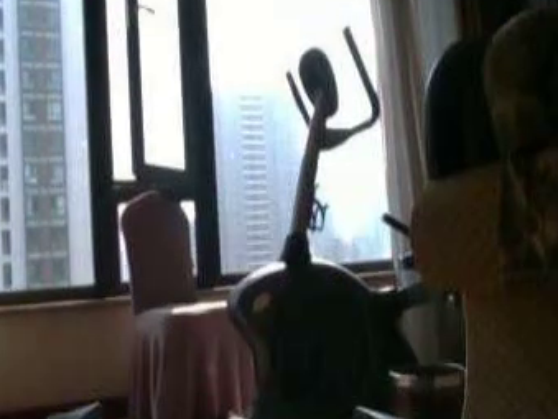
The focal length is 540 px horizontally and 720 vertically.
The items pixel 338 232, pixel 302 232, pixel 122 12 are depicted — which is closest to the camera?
pixel 302 232

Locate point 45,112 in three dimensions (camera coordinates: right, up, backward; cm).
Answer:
(-127.6, 40.0, -279.4)

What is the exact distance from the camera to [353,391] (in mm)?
2329

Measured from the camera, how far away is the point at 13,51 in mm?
2746

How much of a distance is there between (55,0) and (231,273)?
154.2 centimetres

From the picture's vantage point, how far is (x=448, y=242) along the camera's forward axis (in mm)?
1352

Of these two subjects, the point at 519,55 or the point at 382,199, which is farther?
the point at 382,199

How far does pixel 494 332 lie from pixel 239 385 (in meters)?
1.30

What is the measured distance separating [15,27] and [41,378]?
56.15 inches

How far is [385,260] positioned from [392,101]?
780 millimetres

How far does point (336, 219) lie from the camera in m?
3.52

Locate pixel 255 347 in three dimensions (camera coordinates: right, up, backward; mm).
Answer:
(-100, -426, -2184)

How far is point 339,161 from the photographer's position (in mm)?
3603

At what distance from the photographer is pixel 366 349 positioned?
2402mm

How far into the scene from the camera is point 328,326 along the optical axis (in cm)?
234.1

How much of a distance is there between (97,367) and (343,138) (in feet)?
4.90

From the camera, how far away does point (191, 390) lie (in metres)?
2.32

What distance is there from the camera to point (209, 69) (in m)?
3.32

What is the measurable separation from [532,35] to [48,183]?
230.8 centimetres

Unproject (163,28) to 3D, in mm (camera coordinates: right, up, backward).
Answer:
(-695, 810, -3179)

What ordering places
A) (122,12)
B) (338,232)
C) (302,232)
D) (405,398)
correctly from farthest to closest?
(338,232)
(122,12)
(302,232)
(405,398)

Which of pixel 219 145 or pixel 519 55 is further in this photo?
pixel 219 145

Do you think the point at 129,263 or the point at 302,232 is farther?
the point at 129,263
